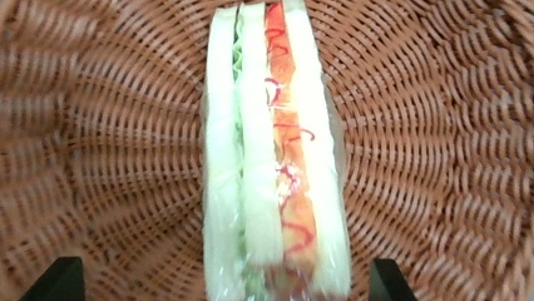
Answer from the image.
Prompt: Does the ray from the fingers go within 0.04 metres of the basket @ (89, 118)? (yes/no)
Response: No

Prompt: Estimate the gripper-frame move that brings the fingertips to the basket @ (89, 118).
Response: 0.085 metres left / 0.030 metres up / 0.111 metres forward

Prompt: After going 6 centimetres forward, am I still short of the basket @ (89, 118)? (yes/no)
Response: Yes

